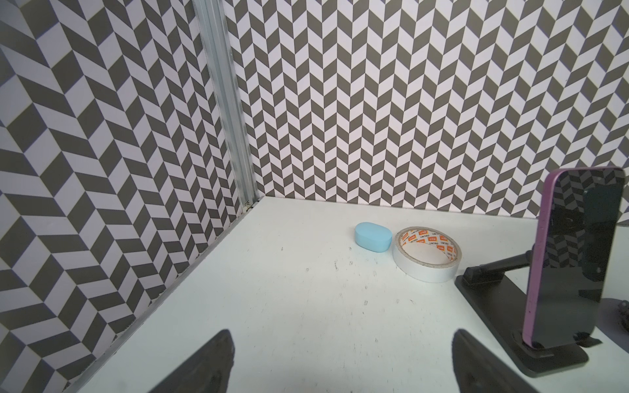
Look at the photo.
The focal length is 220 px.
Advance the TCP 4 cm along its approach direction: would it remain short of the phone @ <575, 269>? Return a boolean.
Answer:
true
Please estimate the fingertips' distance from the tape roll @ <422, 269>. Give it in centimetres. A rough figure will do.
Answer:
23 cm
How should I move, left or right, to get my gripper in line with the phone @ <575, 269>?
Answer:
right
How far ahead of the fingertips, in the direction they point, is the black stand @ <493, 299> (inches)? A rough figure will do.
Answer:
5 in
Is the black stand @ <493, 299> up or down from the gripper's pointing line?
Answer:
down
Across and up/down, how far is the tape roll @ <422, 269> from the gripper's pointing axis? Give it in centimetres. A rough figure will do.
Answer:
right: 12 cm; down: 11 cm
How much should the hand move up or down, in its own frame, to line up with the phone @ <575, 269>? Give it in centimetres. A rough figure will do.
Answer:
down: 4 cm
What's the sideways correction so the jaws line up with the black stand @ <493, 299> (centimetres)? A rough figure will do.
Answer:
right: 19 cm
